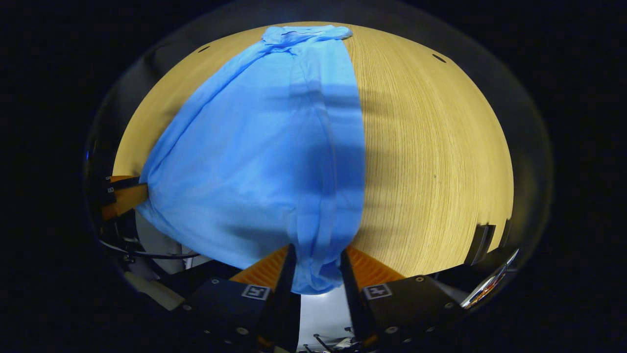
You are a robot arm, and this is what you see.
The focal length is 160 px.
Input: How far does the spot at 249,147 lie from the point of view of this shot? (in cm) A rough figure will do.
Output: 15 centimetres
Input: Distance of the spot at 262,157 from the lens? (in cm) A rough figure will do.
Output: 15 centimetres
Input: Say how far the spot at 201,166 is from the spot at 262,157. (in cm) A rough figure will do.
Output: 8 centimetres
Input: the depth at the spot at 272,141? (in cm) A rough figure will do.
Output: 15 centimetres
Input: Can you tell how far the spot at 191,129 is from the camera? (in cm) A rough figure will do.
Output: 16 centimetres
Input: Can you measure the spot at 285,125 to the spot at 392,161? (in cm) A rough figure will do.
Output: 12 centimetres
